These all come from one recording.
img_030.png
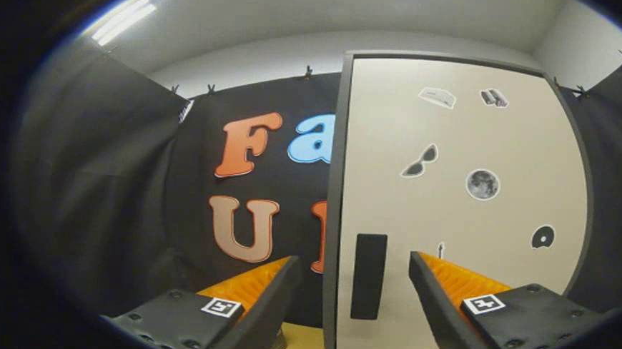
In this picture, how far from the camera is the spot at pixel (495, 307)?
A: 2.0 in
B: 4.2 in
A
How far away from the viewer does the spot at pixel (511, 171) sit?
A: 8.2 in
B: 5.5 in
A
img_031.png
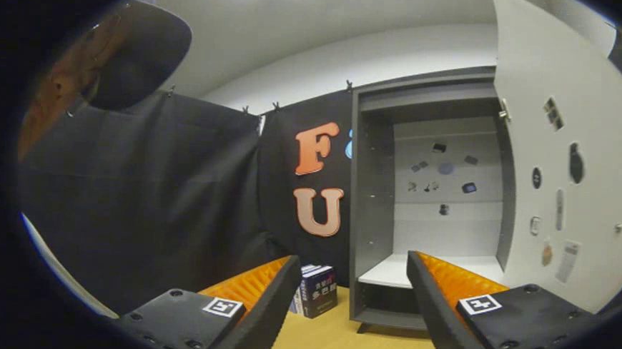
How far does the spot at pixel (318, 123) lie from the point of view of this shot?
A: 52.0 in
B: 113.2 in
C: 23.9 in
A
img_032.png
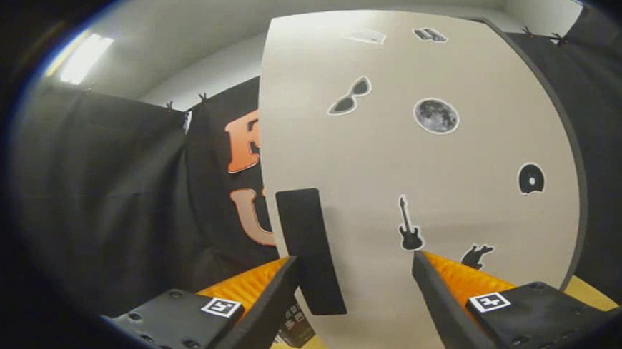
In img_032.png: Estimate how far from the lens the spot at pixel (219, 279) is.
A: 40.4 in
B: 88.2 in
A
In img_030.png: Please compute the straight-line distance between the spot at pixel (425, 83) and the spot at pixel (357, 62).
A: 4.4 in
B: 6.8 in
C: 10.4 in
A
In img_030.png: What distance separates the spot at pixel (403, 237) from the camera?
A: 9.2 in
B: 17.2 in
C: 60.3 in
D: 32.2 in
A
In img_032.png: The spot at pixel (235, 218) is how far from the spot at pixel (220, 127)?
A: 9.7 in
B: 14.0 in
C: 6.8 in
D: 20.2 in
D
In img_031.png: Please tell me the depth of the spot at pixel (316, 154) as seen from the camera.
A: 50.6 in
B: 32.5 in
A
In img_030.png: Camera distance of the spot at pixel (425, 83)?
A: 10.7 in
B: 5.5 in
A
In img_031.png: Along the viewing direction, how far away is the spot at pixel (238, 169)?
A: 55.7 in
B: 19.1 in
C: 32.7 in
A
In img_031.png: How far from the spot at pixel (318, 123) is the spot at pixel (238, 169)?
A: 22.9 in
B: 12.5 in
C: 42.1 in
A
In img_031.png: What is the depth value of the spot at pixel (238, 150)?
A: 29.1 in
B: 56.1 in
B
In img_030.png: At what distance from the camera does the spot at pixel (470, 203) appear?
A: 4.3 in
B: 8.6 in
B
